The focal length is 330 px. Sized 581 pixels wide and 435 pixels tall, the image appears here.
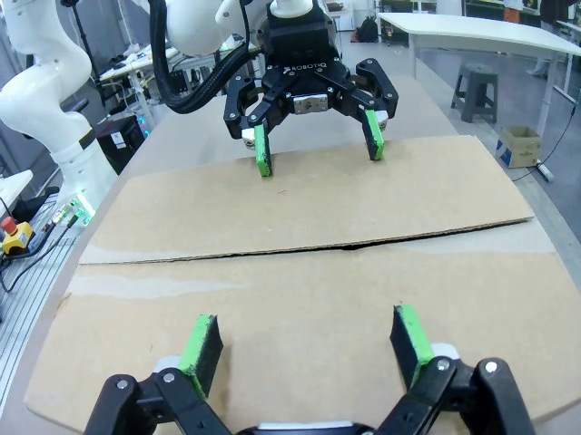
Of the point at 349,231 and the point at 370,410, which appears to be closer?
the point at 370,410

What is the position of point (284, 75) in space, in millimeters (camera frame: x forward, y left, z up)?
(282, 6, 137)

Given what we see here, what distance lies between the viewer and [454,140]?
272 mm

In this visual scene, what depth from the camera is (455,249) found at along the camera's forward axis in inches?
7.28

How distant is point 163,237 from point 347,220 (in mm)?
134

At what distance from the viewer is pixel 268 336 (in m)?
0.16

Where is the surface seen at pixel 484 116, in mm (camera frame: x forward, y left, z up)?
(2107, -1462, 821)

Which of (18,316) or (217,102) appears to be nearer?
(18,316)

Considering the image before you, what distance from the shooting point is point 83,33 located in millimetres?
1486

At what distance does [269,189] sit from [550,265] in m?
0.21

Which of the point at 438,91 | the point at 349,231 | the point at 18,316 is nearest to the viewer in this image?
the point at 349,231

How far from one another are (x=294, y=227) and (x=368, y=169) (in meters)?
0.08

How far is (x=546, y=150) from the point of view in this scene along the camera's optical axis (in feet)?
5.69

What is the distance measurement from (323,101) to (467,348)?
0.23m

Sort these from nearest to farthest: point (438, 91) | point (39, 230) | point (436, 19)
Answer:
point (39, 230) → point (436, 19) → point (438, 91)

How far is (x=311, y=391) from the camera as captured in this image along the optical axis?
0.14 metres

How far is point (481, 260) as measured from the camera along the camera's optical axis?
174 millimetres

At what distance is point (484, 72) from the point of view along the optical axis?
1.87m

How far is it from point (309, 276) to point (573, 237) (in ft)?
5.80

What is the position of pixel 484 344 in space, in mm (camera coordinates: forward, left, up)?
(137, -96, -60)

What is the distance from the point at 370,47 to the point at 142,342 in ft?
13.75

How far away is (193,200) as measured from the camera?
26.1 centimetres
